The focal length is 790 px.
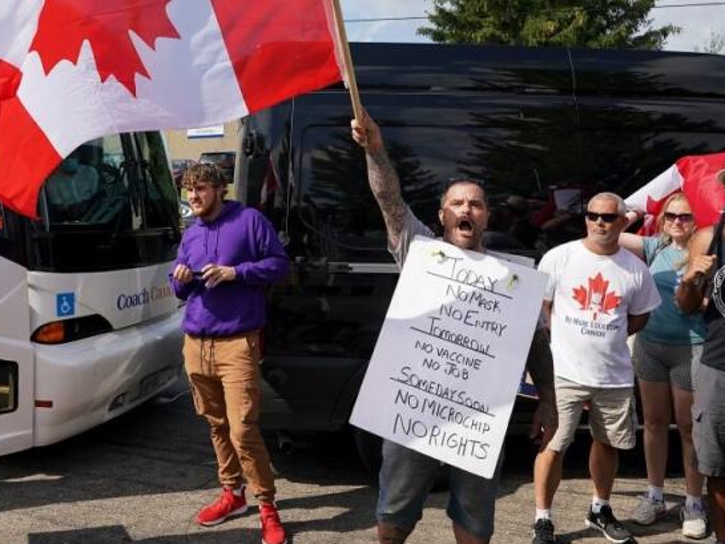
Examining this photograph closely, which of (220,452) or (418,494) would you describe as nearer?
(418,494)

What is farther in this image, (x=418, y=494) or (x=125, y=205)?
(x=125, y=205)

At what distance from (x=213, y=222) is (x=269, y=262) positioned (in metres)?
0.41

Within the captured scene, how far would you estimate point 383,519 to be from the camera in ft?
12.0

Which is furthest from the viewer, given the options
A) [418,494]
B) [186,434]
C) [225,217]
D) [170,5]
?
[186,434]

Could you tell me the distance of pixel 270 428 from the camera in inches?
191

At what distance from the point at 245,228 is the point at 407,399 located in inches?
54.6

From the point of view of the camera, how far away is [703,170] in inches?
183

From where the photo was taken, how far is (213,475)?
507cm

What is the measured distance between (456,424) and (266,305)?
1.55m

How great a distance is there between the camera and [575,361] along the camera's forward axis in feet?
13.9

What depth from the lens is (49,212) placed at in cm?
447

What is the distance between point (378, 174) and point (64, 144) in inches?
50.5

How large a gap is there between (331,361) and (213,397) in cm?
71

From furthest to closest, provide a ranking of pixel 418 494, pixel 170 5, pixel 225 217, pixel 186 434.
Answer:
pixel 186 434
pixel 225 217
pixel 418 494
pixel 170 5

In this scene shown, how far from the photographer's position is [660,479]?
15.5ft

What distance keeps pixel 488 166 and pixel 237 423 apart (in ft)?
6.80

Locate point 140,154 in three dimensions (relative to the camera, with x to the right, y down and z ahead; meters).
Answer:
(-1.54, -0.81, 5.34)

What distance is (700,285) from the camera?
12.8 ft

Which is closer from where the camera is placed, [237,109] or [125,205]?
[237,109]

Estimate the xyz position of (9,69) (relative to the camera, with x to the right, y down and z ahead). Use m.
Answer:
(-1.28, -0.73, 2.71)

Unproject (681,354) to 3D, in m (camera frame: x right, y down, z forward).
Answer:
(1.66, 0.42, 4.48)

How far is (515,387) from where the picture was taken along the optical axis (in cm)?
344
